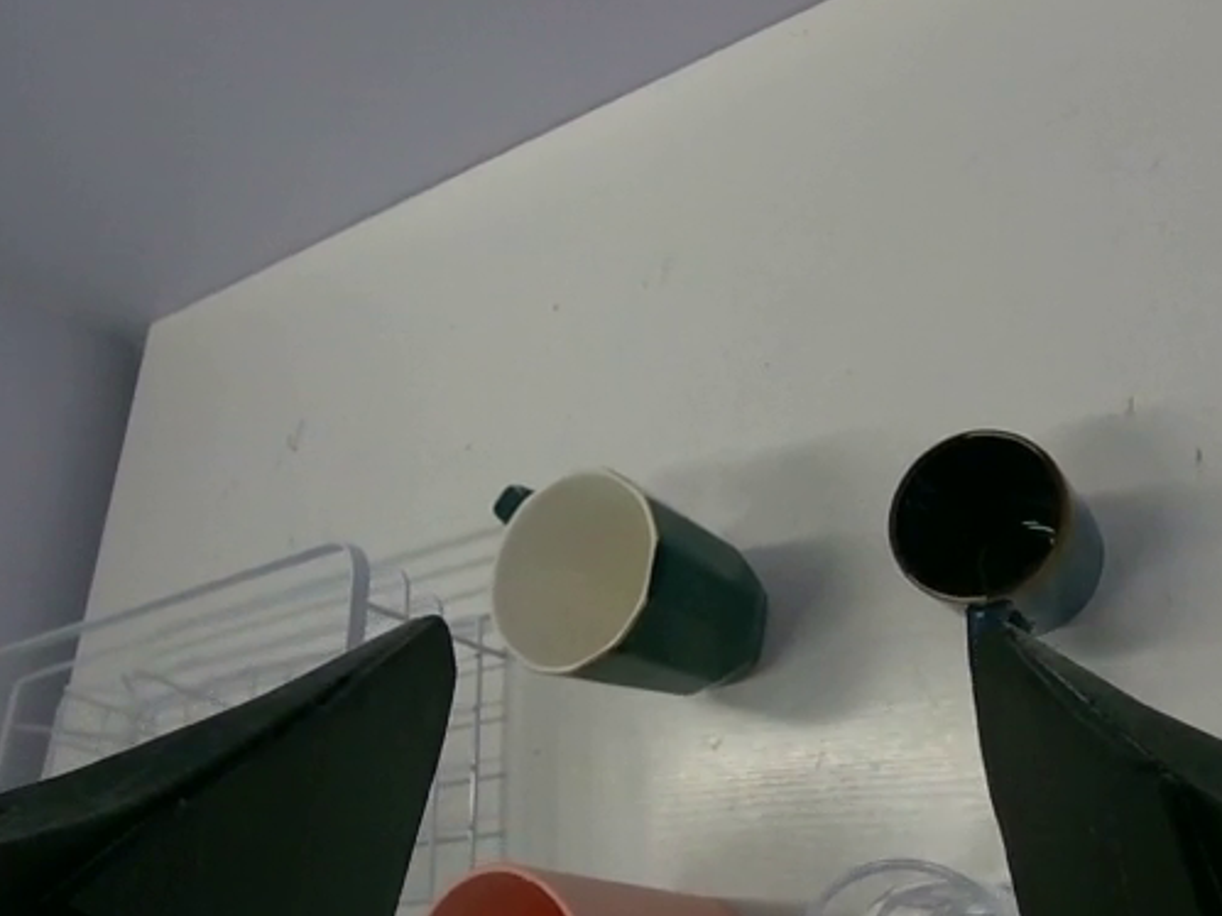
Input: Would you mind estimating how wide the dark teal mug at column 615, row 591 is?
Output: 7.6 centimeters
Input: Which is farther out, the dish rack at column 40, row 706 or the dark teal mug at column 615, row 591?
Output: the dish rack
Input: longest dimension the dark teal mug at column 615, row 591
Output: 11.9 centimeters
